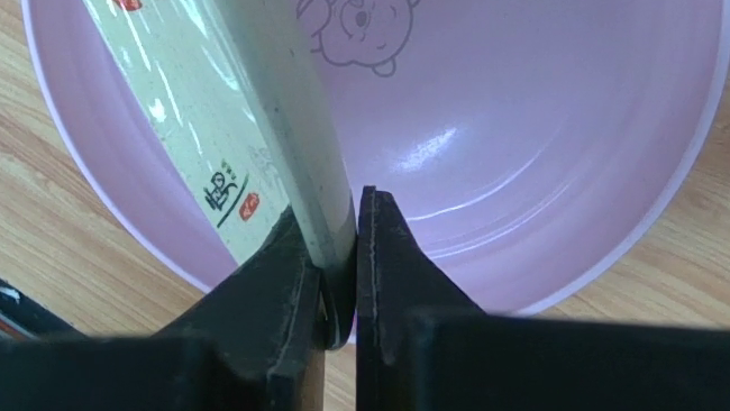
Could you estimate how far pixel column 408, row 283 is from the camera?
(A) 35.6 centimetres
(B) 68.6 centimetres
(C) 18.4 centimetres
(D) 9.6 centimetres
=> D
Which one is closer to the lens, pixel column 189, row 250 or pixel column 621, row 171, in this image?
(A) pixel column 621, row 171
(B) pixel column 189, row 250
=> A
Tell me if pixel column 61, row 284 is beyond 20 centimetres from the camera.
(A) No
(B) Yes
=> B
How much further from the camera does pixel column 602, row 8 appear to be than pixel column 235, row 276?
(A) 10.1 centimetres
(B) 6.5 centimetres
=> A
